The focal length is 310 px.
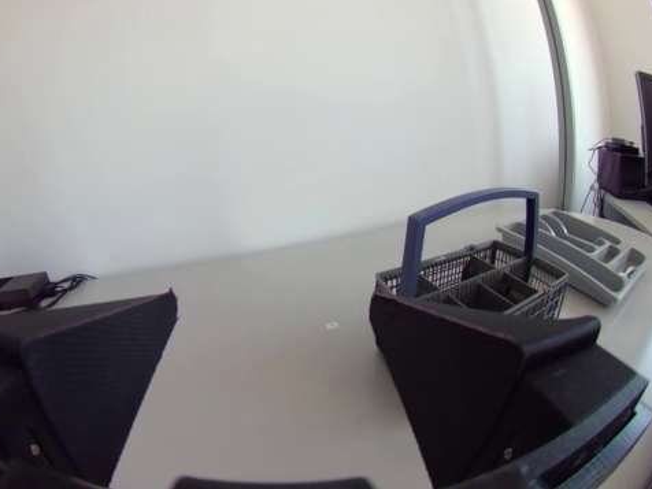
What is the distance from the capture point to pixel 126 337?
6.4 centimetres

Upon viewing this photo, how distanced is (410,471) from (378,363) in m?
0.169

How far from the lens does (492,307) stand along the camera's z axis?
31.6 centimetres

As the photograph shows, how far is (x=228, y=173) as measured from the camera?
722mm

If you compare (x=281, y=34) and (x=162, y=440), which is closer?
(x=162, y=440)

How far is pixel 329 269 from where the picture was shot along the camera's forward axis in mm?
674

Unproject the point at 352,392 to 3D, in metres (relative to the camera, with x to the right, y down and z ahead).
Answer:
(0.038, 0.178, 0.346)

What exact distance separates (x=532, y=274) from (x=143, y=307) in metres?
0.449

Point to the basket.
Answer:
[470, 277]

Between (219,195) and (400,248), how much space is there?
0.465 meters

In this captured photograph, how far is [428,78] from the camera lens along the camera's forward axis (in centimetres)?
81.9

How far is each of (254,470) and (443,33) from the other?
1144 mm

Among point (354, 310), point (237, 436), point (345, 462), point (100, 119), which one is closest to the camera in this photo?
point (345, 462)

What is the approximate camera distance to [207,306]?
55.1cm

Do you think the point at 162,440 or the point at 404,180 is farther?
the point at 404,180

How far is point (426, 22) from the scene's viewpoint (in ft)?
2.497

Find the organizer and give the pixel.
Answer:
(573,244)

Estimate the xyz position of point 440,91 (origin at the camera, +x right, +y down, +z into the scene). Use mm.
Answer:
(377, -463, 844)

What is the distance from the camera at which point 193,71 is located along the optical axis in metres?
0.615
